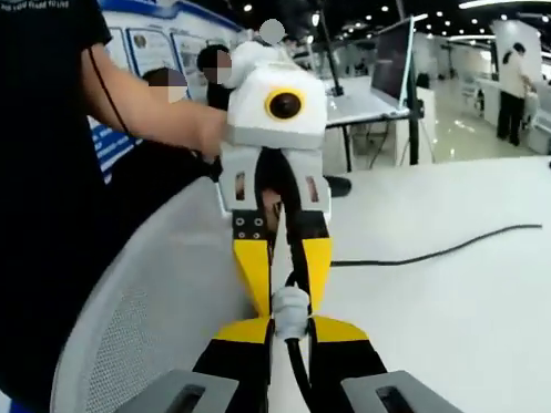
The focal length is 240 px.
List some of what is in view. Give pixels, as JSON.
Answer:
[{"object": "dark cable", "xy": [298, 363]}]

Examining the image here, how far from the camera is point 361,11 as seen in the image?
3.44 metres

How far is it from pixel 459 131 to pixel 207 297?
12.808 ft

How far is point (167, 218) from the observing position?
0.30m

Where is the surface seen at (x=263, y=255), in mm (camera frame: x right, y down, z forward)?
(-8, 30, 142)

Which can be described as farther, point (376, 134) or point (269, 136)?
point (376, 134)

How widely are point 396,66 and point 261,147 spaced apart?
0.52m

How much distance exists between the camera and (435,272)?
27.5cm

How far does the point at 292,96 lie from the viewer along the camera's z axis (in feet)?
0.49

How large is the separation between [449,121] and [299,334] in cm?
432.9

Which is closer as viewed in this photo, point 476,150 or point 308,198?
point 308,198

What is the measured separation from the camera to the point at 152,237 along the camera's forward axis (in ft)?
0.90

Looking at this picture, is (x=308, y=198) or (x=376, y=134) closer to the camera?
(x=308, y=198)

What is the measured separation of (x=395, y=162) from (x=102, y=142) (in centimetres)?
225.1

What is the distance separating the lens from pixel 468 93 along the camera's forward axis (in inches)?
113.44

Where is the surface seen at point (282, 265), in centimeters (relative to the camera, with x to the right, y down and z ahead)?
(1.1, 9.5, 37.0)

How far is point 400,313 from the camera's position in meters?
0.24

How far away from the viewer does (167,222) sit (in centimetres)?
29.5
